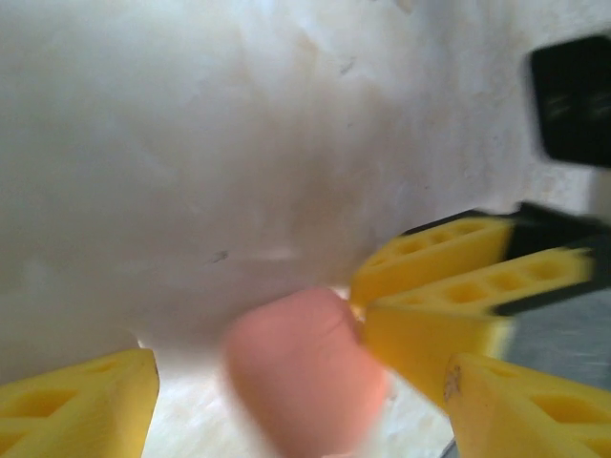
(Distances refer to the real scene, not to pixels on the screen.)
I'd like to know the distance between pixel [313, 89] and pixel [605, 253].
That's roughly 10.0 centimeters.
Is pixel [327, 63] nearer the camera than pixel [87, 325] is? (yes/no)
no
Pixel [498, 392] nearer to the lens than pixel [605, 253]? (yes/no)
yes
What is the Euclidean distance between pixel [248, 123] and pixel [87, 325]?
Looks like 6.8 centimeters.
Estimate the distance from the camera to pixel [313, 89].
12.6 centimeters, roughly.
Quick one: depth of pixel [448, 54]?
Around 19.1 centimeters.
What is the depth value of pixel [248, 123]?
I'd estimate 11.0 centimeters.
